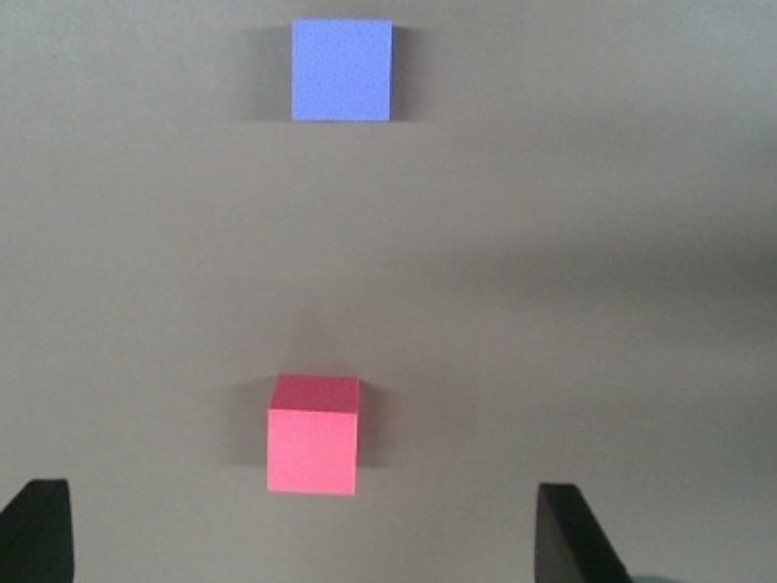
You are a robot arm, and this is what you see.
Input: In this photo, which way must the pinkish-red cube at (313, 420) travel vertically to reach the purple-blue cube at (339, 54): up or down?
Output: up
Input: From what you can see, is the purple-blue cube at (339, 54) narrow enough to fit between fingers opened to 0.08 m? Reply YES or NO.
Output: YES
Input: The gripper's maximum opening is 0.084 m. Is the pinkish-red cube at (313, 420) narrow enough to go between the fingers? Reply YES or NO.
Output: YES
